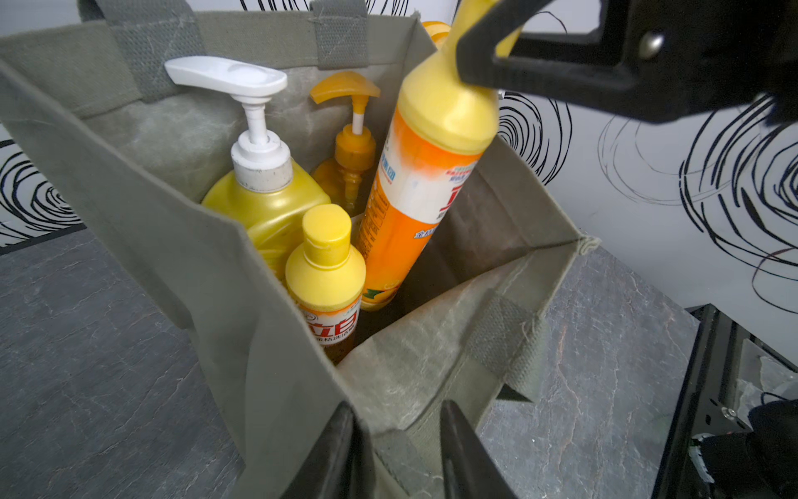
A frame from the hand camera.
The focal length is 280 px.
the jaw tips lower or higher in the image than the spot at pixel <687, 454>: higher
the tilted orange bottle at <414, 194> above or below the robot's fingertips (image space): above
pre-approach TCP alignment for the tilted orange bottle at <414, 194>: right 0.4 in and up 1.7 in
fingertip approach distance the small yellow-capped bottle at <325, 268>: 3.4 in
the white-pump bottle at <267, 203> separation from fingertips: 5.8 in
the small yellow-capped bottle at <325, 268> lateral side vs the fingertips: left
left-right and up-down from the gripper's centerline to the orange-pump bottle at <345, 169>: left 1.8 in and up 1.5 in
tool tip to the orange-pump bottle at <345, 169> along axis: 7.5 in
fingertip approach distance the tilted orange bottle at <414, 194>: 3.7 in
